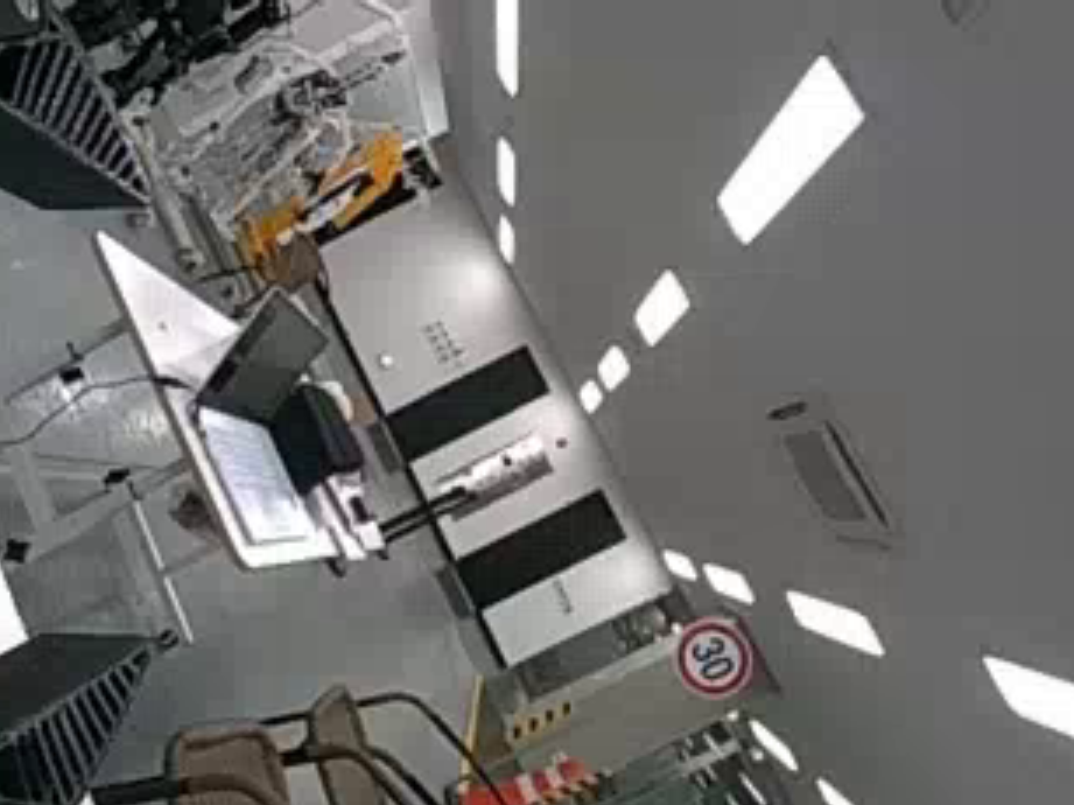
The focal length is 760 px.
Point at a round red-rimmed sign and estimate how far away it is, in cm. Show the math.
Position in the image: (711, 656)
Edges: (676, 659), (753, 659)
Size in pixels = 753 − 676 = 77 px
Physical size ≈ 47.7 cm
Distance from the camera = focal length × physical size / size in pixels = 760 × 47.7 / 77 = 470.8 cm
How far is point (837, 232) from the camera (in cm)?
305.0
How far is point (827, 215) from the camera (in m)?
3.059
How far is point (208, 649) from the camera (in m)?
2.665
